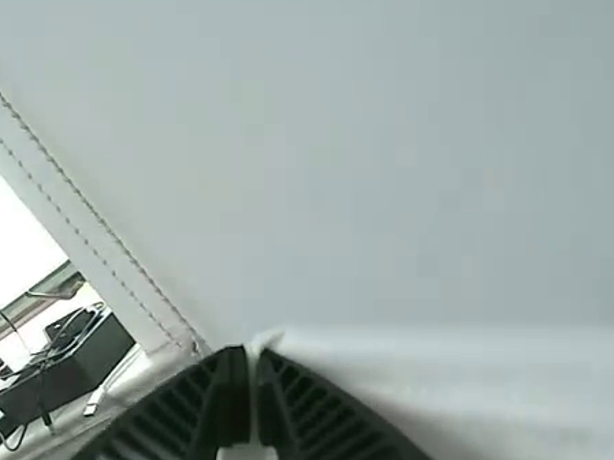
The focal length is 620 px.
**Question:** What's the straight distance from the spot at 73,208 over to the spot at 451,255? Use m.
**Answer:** 0.28 m

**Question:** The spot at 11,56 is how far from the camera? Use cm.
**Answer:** 45 cm

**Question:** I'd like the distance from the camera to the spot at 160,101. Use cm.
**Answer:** 44 cm

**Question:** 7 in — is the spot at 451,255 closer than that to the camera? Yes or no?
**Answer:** no

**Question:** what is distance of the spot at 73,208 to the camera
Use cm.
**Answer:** 46 cm

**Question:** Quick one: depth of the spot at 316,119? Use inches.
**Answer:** 17 in

